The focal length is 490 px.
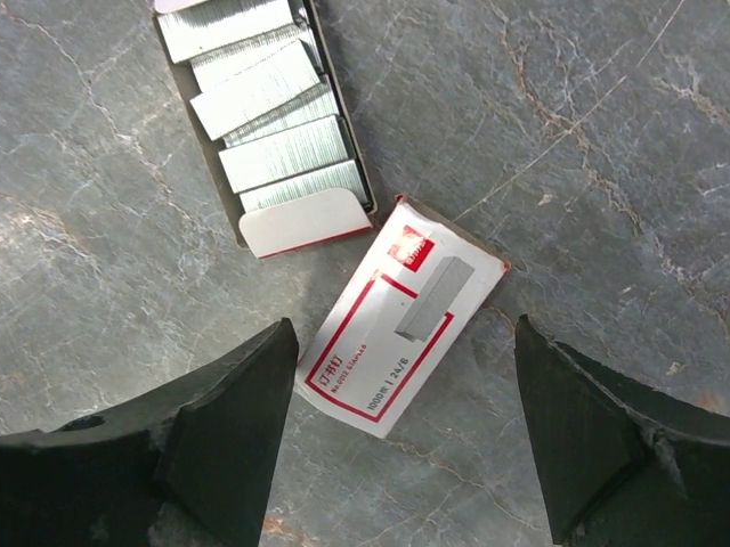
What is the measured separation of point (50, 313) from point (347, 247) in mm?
107

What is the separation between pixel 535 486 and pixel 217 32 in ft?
0.579

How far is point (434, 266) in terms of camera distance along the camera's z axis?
13.7 cm

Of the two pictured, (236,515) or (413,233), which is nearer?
(236,515)

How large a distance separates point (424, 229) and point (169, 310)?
94mm

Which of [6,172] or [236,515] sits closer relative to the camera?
[236,515]

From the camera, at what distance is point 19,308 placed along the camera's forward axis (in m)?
0.180

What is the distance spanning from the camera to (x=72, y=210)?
167 millimetres

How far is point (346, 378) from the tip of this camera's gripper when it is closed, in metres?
0.023

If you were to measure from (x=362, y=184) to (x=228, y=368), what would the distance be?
0.204ft

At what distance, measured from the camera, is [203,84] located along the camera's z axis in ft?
0.464

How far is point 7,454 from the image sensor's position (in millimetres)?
46

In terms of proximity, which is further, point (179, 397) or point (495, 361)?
point (495, 361)

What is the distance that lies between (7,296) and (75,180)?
5.1cm

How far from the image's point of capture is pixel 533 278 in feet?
0.499

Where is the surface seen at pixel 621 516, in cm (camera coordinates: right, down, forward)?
(3.9, 3.7, 7.2)

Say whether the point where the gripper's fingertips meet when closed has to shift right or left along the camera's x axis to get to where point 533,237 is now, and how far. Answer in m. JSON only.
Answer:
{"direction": "right", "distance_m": 0.040}

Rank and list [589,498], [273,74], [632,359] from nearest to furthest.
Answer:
[589,498]
[273,74]
[632,359]

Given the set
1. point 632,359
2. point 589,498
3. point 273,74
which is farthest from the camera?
point 632,359

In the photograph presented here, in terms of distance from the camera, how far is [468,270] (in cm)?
13.6

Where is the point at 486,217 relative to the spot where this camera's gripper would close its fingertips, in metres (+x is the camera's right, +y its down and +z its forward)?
(0.025, -0.035, 0.000)

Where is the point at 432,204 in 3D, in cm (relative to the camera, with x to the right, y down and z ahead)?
(2.1, -2.1, 15.1)

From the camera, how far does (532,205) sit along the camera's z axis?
0.146 meters

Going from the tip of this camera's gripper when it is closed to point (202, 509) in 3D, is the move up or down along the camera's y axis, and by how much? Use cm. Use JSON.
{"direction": "down", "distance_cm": 2.2}

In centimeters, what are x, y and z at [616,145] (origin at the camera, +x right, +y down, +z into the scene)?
(7.4, -3.8, 13.8)

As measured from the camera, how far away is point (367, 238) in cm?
15.6

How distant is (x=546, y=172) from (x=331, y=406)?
96 millimetres
